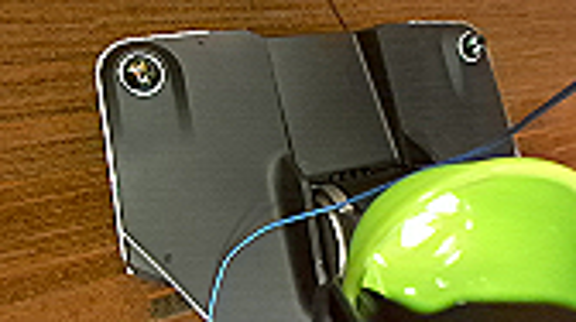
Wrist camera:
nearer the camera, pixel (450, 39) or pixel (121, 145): pixel (121, 145)
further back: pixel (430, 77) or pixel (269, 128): pixel (430, 77)
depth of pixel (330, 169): 0.478 m
